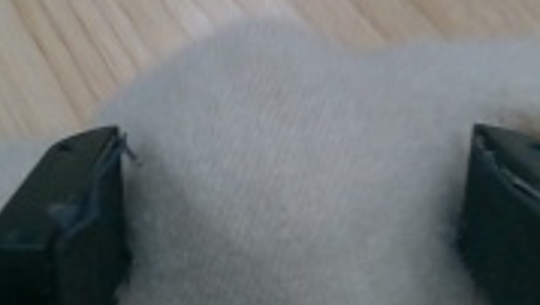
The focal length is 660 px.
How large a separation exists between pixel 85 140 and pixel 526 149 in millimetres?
63

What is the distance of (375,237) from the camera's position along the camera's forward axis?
97 millimetres

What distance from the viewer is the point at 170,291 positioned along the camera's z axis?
3.83 inches

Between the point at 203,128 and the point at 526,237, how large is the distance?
5.0 centimetres

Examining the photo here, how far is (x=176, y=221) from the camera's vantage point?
0.10 meters

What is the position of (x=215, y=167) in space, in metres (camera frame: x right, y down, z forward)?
(-0.008, 0.002, 0.100)

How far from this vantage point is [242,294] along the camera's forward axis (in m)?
0.09

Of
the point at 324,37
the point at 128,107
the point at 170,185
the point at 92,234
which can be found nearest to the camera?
the point at 92,234

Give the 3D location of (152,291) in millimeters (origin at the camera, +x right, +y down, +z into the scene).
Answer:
(-18, 21, 99)

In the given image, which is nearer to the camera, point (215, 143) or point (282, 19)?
point (215, 143)

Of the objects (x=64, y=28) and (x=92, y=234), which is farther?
(x=64, y=28)

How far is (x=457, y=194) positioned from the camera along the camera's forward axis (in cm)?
10.5

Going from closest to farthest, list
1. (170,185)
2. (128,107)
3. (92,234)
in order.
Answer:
(92,234) < (170,185) < (128,107)

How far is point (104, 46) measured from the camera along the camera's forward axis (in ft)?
0.49

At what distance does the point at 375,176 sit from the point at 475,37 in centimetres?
5.7

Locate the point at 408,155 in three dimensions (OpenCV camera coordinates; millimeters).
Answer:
(22, 0, 104)

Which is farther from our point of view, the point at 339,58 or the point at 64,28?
the point at 64,28

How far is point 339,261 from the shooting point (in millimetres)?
95

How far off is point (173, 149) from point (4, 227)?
38 mm

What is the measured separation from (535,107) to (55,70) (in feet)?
0.33

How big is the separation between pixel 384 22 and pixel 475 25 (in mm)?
19

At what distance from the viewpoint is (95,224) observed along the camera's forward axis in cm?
8.2

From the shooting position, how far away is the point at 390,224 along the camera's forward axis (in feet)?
0.32
